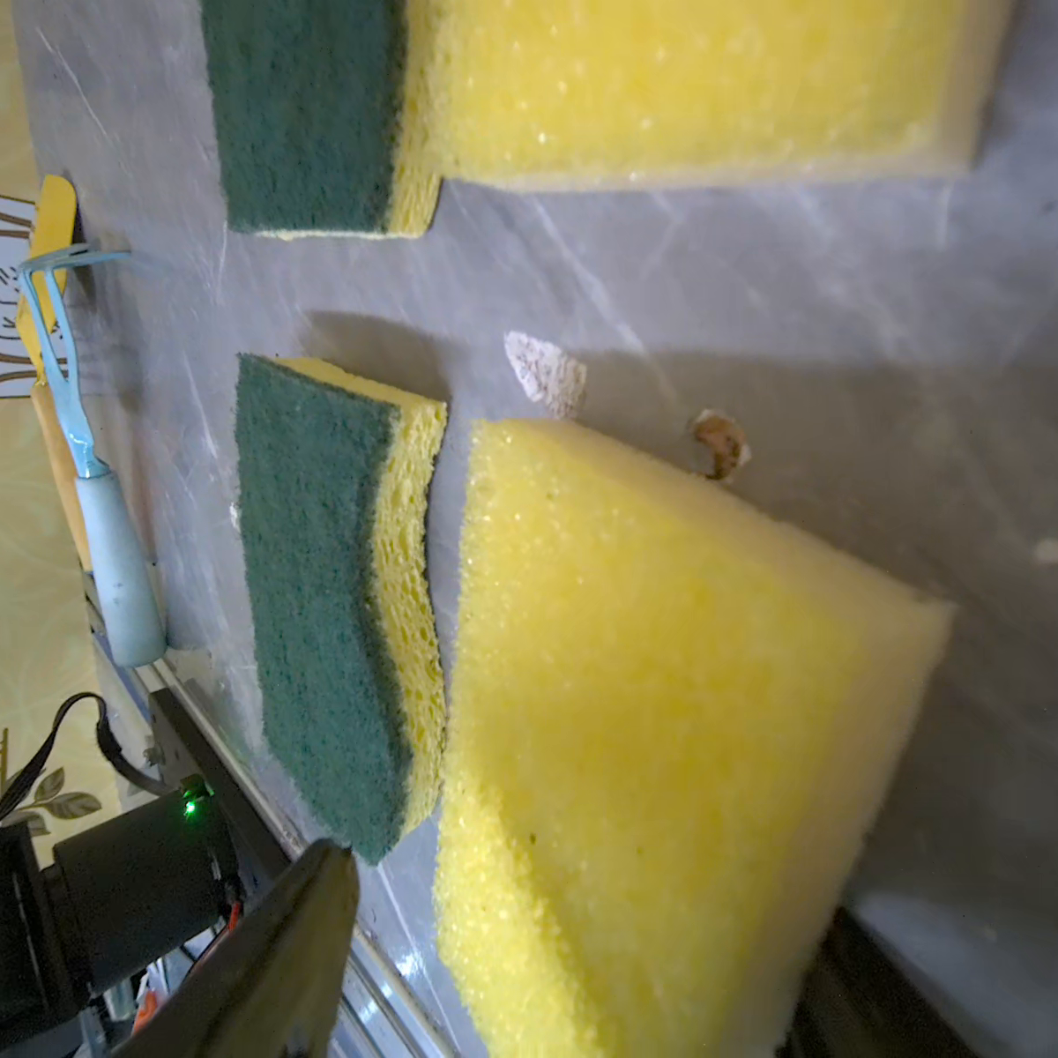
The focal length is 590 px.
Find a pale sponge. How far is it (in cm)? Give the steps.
Location: (580, 93)
Edges: (428, 94), (987, 94)
Span in the image = 987 - 428 = 559 px
True span ≈ 7.1 cm
Depth = focal length · true span / span in the image = 590 · 7.1 / 559 = 7.5 cm
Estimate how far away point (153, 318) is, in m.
0.263
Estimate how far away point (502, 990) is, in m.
0.105
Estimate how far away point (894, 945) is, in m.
0.084
